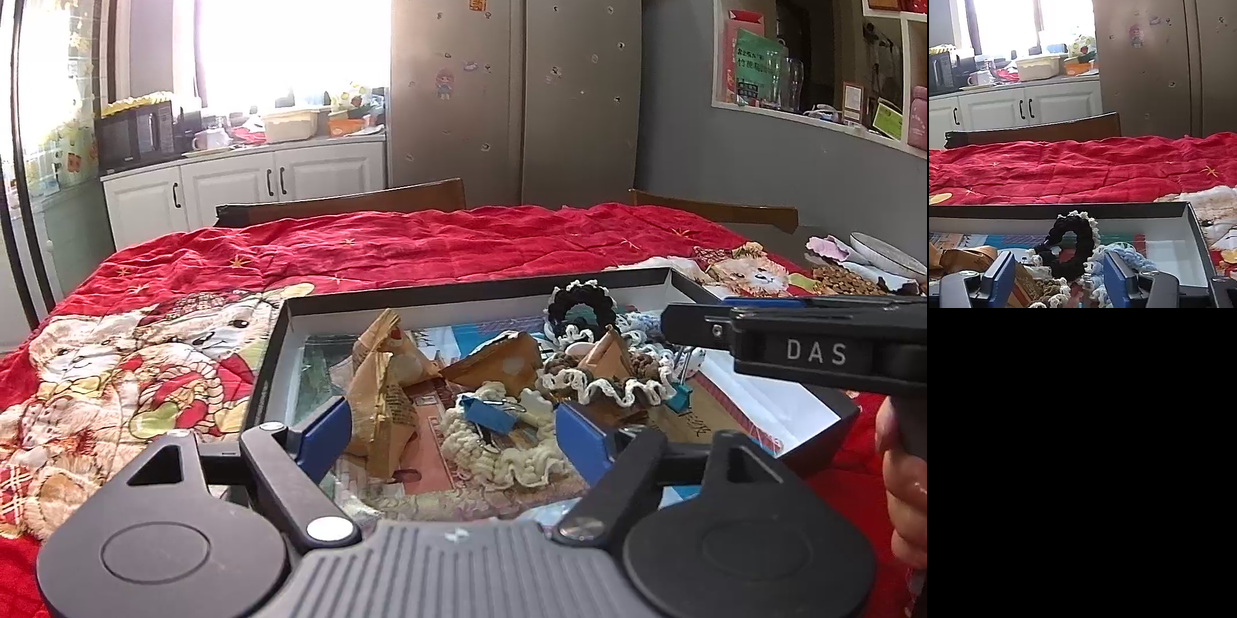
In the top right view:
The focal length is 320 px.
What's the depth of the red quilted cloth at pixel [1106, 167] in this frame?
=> 0.478 metres.
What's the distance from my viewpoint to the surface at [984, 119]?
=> 1.899 metres.
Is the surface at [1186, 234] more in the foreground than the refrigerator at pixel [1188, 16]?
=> Yes.
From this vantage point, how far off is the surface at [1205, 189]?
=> 0.381 metres.
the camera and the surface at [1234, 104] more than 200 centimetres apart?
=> No.
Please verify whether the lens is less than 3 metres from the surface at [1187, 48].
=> Yes.
